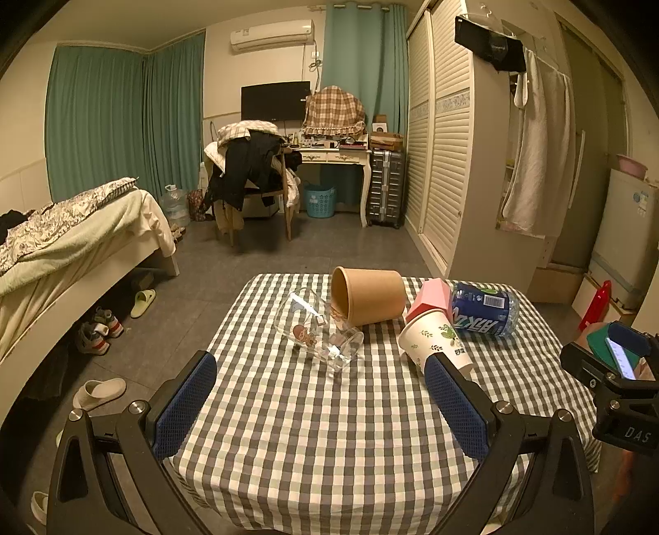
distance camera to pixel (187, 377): 3.3 inches
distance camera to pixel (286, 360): 12.1 inches
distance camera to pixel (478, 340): 12.6 inches
